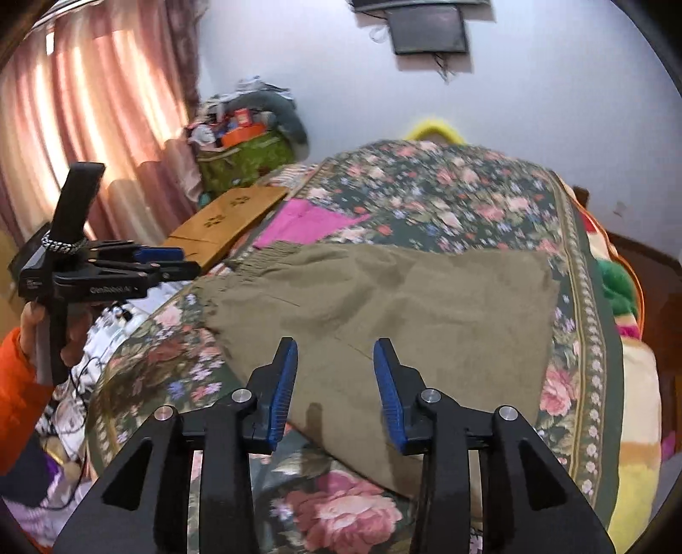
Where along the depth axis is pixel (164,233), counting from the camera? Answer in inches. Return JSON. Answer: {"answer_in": 58.0}
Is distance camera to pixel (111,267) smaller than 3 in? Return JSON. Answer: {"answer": false}
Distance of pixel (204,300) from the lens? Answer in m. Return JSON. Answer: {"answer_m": 0.284}
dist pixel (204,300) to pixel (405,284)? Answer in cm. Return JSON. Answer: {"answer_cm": 23.5}
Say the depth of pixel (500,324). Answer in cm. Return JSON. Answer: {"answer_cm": 23.3}
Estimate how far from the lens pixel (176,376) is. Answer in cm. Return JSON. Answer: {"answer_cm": 20.3}
